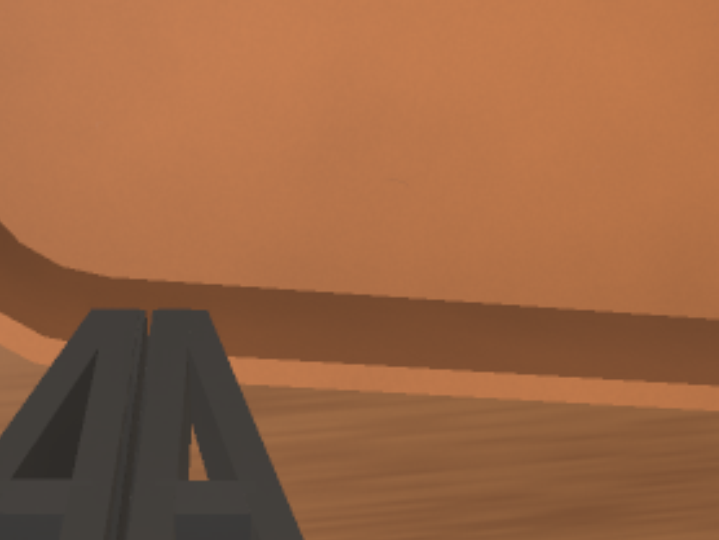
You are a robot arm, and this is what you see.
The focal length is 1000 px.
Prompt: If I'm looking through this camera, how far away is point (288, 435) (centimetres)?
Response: ~16.7 centimeters

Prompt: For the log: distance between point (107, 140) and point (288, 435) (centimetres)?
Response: ~5.8 centimeters

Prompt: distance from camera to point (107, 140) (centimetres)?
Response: ~14.3 centimeters

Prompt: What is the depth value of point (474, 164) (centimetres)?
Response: ~15.7 centimeters

